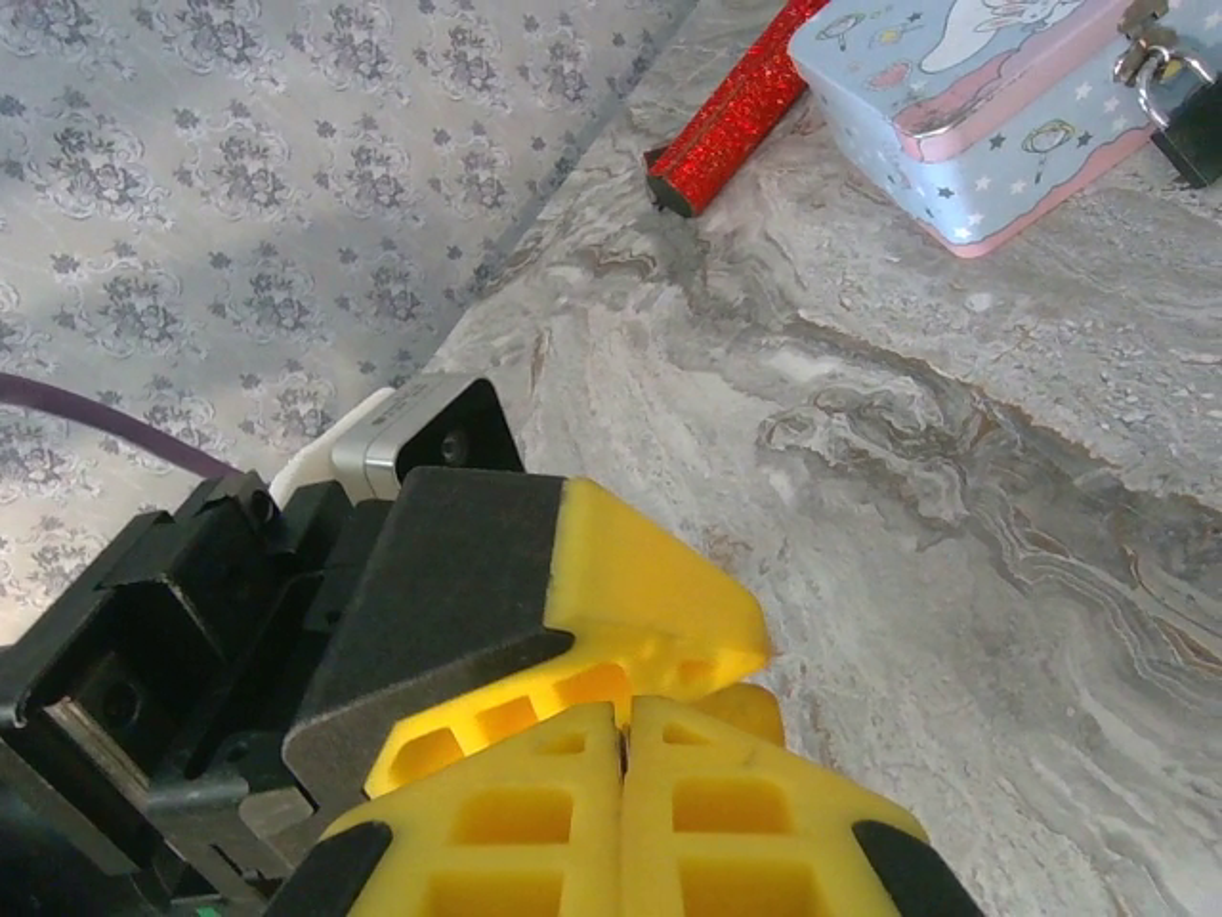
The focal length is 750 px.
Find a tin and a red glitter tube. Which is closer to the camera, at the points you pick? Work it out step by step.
Tin: at (965, 94), depth ≈ 28.0 cm
Red glitter tube: at (736, 115), depth ≈ 43.5 cm
Comparison: 28.0 < 43.5
Closer: tin
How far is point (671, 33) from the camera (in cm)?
65.4
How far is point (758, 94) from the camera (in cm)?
43.6
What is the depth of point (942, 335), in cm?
32.2
